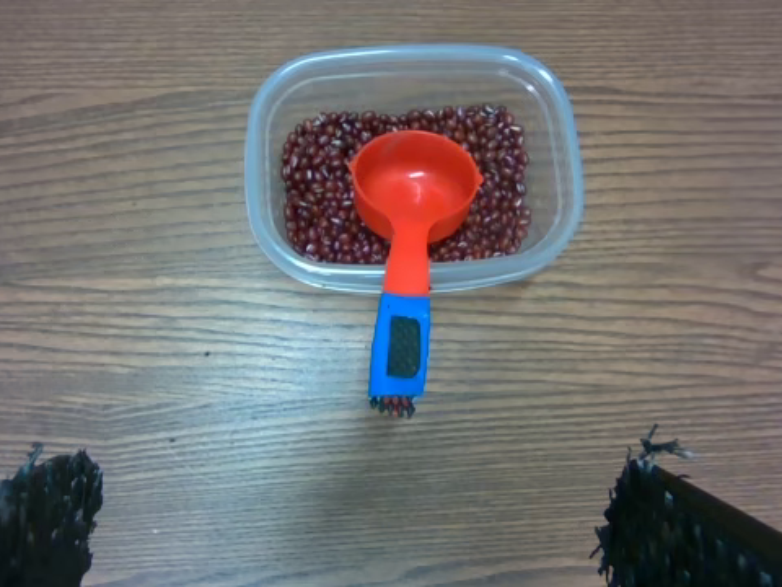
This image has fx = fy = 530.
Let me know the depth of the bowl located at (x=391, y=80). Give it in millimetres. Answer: Its depth is about 271mm.
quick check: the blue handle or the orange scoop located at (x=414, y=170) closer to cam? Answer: It looks like the blue handle is nearer.
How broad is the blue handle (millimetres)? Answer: That'd be about 22mm.
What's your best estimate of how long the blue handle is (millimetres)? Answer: Looks like 42mm.
